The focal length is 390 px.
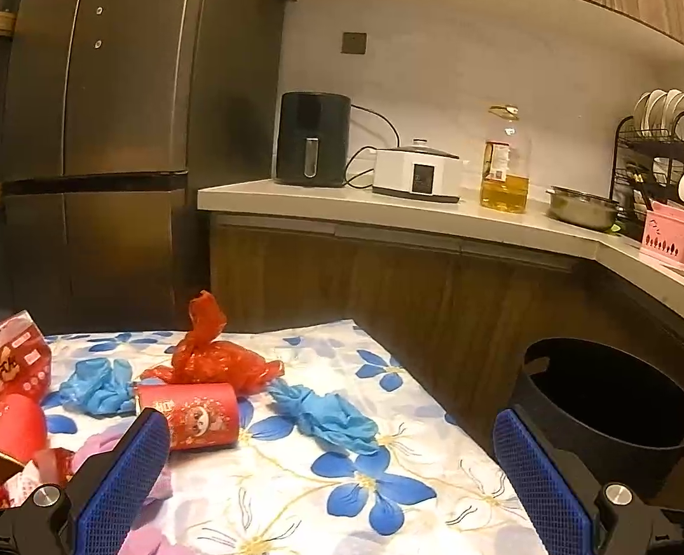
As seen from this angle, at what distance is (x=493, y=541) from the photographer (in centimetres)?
22.5

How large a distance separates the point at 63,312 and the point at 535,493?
4.002 feet

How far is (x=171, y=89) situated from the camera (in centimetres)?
72.2

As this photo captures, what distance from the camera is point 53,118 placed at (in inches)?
30.30

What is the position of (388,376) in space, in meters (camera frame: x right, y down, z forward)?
(0.058, 0.124, 0.482)

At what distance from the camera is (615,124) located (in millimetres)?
1168

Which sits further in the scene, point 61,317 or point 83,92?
point 61,317

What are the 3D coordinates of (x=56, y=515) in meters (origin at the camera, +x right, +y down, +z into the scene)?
(-0.056, 0.046, 0.051)

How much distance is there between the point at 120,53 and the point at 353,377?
0.87 metres

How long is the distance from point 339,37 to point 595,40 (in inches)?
38.69

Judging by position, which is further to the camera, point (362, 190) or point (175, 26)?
point (362, 190)

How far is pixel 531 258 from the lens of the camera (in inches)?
33.30

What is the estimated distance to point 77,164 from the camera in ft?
2.62

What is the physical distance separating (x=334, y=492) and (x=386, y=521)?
47mm

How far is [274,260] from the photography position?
938mm

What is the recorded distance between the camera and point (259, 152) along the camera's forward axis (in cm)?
126.7

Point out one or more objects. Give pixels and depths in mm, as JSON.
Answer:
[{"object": "floral-cloth bench", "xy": [398, 525], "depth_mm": 241}]

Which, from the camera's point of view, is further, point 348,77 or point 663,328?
point 348,77
